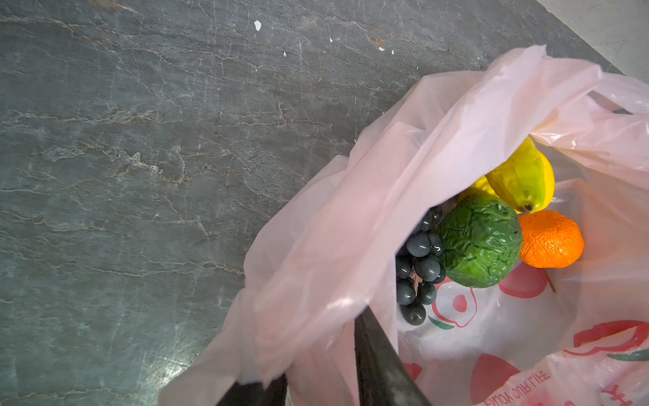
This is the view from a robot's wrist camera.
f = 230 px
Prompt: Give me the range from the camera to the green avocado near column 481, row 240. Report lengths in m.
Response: 0.168

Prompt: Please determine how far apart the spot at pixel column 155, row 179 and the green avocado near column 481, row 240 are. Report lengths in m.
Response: 0.238

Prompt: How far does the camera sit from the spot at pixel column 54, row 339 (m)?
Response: 0.128

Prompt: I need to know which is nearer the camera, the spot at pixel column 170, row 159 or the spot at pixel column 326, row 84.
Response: spot at pixel column 170, row 159

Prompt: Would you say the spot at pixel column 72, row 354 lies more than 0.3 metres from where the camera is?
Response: nope

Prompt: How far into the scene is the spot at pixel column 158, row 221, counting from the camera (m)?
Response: 0.155

